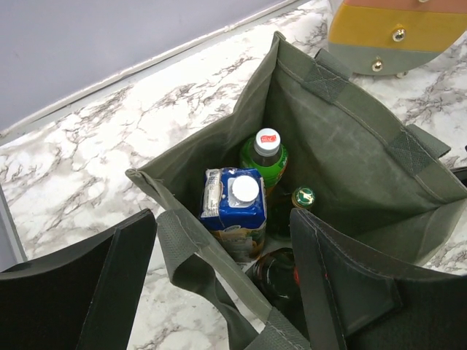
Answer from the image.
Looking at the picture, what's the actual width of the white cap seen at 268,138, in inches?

1.2 inches wide.

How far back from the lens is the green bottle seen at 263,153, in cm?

Roughly 34.5 centimeters from the viewpoint.

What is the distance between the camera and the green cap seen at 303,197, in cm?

Its depth is about 35.0 centimeters.

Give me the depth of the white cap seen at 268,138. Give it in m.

Depth: 0.340 meters.

